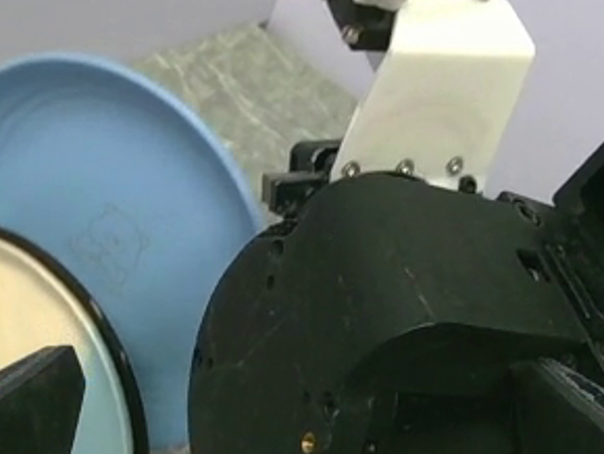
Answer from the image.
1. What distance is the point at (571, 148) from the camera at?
Approx. 84.5 centimetres
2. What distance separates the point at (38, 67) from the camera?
Approx. 36.9 centimetres
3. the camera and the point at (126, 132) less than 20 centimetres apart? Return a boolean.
False
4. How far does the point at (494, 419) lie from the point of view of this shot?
Approx. 15.1 centimetres
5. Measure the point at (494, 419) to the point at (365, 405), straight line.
Approx. 3.2 centimetres
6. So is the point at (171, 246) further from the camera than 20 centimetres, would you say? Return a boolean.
True
